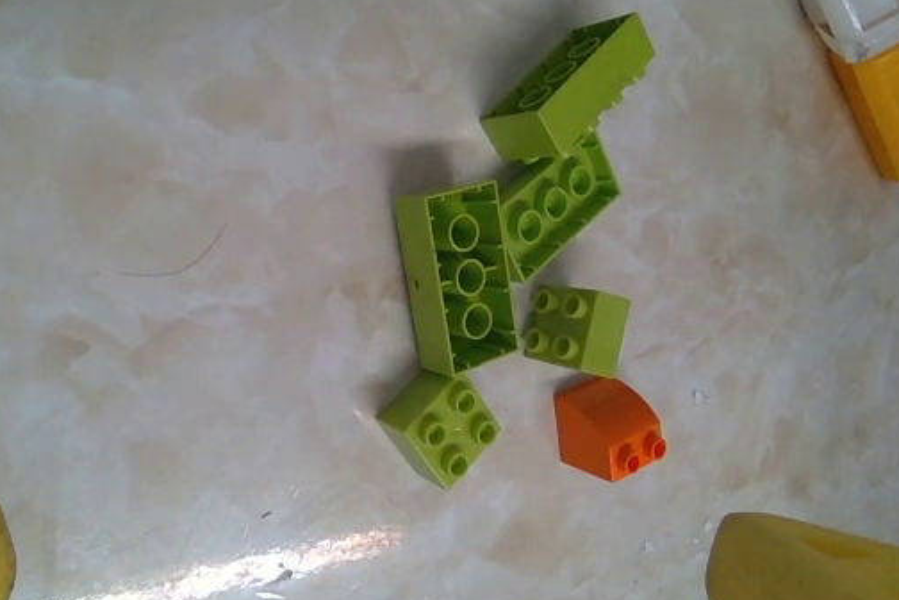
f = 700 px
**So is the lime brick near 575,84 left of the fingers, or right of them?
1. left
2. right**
2.

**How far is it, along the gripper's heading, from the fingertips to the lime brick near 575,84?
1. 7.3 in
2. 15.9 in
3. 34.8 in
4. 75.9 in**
1.

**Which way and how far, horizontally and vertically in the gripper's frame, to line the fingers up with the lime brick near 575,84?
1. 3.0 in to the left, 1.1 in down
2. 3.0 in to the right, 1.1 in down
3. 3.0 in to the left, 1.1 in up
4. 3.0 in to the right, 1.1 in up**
4.

